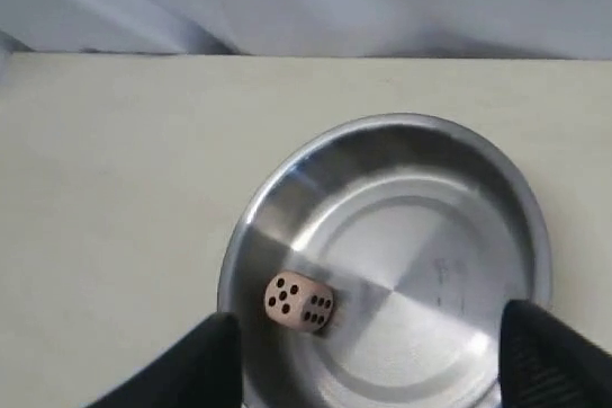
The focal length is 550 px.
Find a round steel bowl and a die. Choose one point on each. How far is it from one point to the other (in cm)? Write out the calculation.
Round steel bowl: at (402, 211), depth ≈ 32.9 cm
Die: at (297, 301), depth ≈ 30.4 cm
Offset in the image plane ≈ 7.8 cm
Depth offset = 32.9 - 30.4 = 2.5 cm
Distance = √(offset in the image plane² + depth offset²) = √(7.8² + 2.5²) = 8.2 cm
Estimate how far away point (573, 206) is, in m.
0.29
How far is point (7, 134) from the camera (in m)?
0.55
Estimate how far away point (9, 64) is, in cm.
60.4
